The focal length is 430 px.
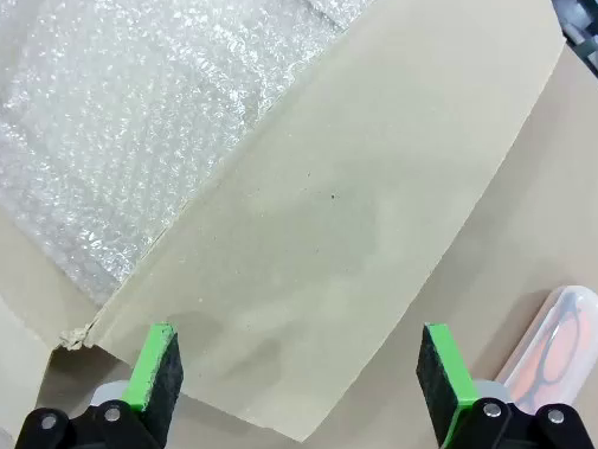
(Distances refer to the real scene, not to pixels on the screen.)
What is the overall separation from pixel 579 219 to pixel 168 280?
30.5cm

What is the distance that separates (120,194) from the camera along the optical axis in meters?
0.225

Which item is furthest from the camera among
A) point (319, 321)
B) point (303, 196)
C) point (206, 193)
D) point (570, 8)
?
point (570, 8)

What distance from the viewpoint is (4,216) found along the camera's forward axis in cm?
17.9

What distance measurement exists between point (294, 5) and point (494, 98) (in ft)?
0.456

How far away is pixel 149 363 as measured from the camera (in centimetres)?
11.3

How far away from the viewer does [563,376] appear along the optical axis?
0.842 ft

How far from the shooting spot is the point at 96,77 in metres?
0.228

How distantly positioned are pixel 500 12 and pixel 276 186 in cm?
17.3

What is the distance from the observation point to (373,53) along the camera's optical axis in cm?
16.9

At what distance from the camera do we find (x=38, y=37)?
22.1 centimetres

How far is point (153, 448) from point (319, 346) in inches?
4.72

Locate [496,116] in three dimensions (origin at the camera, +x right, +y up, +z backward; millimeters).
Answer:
(114, 63, -225)

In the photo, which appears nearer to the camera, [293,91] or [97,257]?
[293,91]

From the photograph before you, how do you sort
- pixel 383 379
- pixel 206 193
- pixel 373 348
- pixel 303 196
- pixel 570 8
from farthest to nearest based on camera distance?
pixel 570 8
pixel 383 379
pixel 373 348
pixel 303 196
pixel 206 193

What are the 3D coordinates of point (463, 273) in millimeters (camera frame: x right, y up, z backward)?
(107, -32, -265)

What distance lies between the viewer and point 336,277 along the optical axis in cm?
18.6

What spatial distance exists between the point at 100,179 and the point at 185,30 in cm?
10.4

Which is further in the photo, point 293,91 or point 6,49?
point 6,49

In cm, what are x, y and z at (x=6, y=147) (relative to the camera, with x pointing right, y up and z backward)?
(-17.2, 4.4, -20.7)

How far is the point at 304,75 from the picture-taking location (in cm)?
15.8

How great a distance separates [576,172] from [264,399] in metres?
0.290

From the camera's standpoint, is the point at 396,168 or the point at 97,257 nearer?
the point at 396,168
